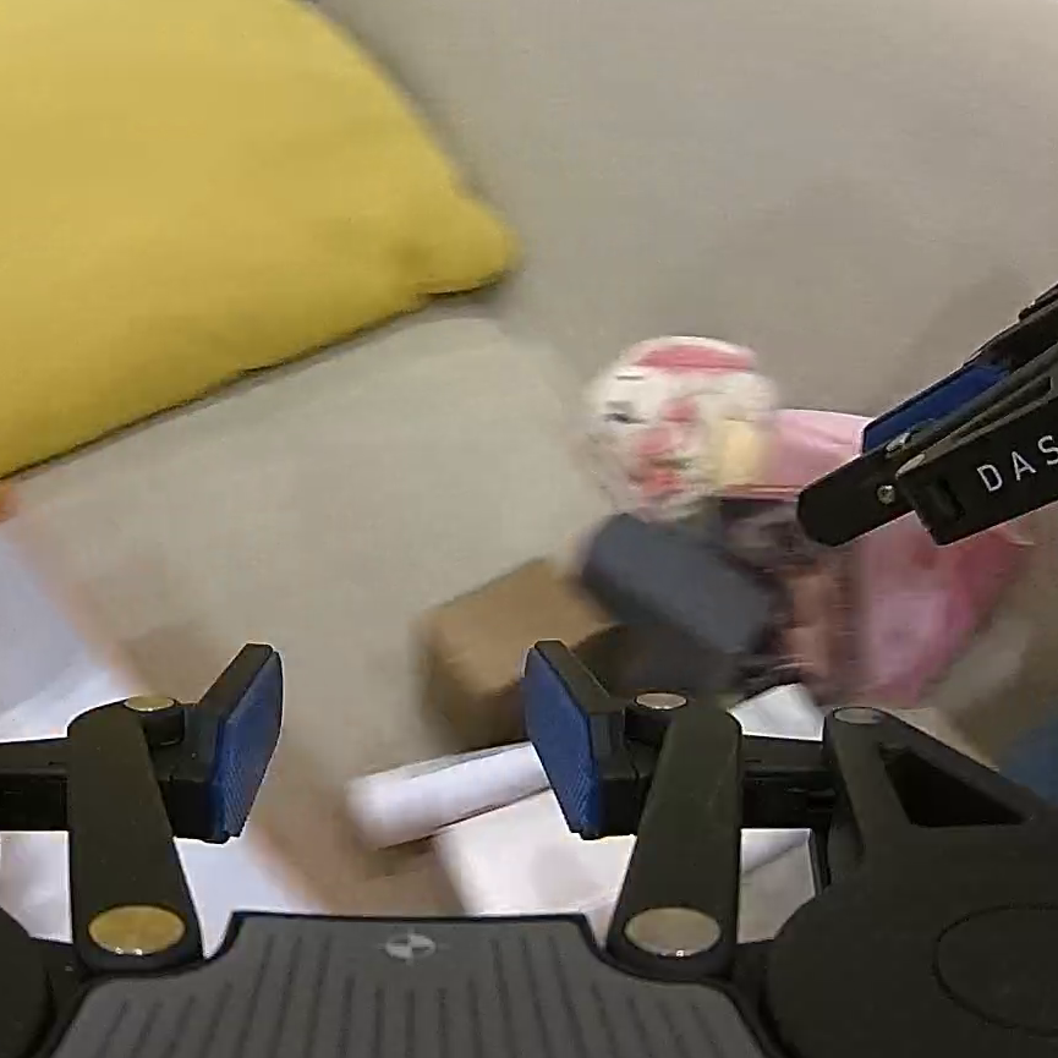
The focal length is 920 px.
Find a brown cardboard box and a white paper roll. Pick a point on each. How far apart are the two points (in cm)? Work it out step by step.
Brown cardboard box: pixel (500, 634), depth ≈ 30.4 cm
White paper roll: pixel (451, 793), depth ≈ 29.1 cm
Difference in the image plane ≈ 5.5 cm
Depth difference = 30.4 - 29.1 = 1.3 cm
Distance = √(difference in the image plane² + depth difference²) = √(5.5² + 1.3²) = 5.7 cm
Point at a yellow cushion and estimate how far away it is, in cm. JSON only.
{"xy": [85, 206], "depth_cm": 45.2}
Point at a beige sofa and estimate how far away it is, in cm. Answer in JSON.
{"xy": [769, 120], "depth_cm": 37.2}
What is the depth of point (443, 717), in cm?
32.7
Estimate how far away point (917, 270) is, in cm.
32.4
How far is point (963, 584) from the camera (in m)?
0.289
